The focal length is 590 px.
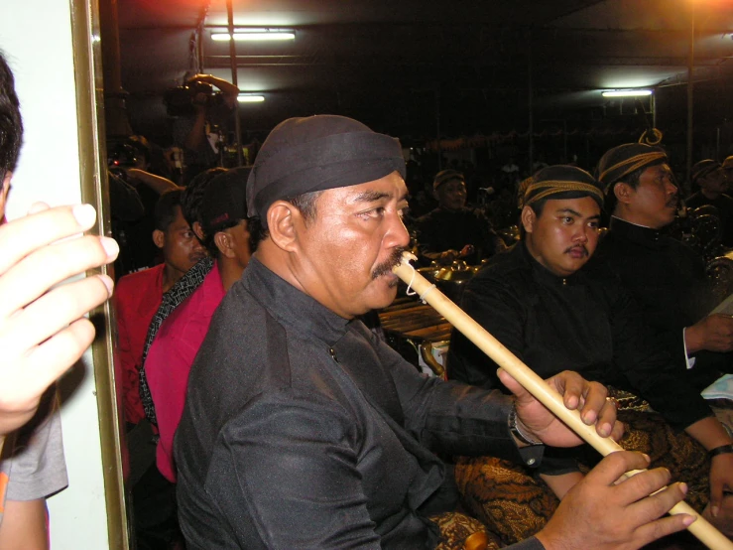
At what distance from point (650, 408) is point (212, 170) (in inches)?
98.9

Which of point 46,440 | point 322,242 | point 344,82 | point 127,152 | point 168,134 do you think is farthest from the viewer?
point 344,82

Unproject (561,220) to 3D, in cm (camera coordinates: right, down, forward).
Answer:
(88, -24, 266)

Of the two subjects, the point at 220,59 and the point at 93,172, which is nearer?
the point at 93,172

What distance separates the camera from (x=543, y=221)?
8.87 feet

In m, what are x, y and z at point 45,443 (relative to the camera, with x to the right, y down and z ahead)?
(-0.63, 0.33, 1.14)

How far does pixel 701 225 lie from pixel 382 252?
417 cm

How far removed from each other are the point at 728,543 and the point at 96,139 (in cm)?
167

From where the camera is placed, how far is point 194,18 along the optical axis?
695cm

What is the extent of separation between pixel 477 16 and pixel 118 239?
6.09 m

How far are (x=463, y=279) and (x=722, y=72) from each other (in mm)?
11456

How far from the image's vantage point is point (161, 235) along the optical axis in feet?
11.8

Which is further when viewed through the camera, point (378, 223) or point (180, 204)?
point (180, 204)

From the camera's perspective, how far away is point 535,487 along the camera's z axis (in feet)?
7.45

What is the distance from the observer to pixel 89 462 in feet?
4.31

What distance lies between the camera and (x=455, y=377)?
8.85 feet

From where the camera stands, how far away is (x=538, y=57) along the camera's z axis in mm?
10305

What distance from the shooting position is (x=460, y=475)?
247 cm

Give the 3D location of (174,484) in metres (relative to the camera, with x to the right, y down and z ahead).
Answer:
(-0.85, 0.93, 2.60)

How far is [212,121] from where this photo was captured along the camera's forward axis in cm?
539

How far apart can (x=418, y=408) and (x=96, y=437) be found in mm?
923

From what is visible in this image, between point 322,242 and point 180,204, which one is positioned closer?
point 322,242

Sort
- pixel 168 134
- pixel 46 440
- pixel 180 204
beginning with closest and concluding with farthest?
1. pixel 46 440
2. pixel 180 204
3. pixel 168 134
